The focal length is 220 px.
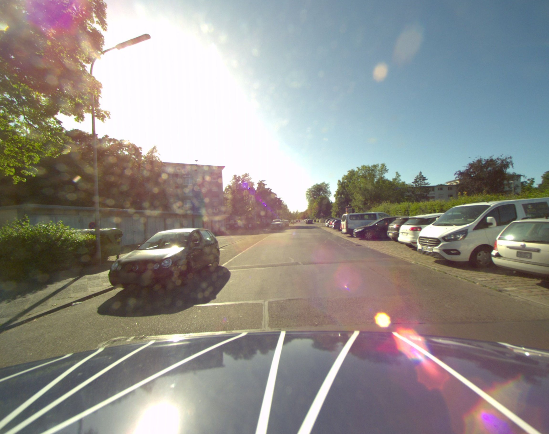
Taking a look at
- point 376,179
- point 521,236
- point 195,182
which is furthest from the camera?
point 195,182

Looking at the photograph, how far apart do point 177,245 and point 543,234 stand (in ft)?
32.0

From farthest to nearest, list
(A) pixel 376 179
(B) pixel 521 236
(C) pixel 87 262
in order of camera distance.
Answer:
(A) pixel 376 179 > (C) pixel 87 262 > (B) pixel 521 236

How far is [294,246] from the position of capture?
1315 cm

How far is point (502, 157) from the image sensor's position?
219 feet

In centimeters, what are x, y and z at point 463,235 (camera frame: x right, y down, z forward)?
(561, 55, 618)

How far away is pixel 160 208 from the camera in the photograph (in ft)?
157

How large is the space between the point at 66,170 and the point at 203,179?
32.6 meters

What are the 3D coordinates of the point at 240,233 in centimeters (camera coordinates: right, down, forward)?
(-451, 228, 2912)

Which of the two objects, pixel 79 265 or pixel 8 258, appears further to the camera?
pixel 79 265

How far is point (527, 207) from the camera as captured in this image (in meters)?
6.10

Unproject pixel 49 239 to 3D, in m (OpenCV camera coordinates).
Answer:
(-7.40, 0.74, 7.49)

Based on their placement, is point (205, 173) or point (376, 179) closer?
point (376, 179)

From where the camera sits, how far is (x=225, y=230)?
39019mm

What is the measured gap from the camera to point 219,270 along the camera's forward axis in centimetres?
789

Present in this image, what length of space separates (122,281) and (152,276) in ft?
1.91

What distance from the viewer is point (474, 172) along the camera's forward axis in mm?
72701

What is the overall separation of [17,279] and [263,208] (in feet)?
160

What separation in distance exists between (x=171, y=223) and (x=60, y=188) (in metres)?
10.5

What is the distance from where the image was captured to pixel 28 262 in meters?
6.51

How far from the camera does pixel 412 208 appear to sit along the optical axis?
20.5 metres

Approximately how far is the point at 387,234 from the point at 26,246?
15.5 m
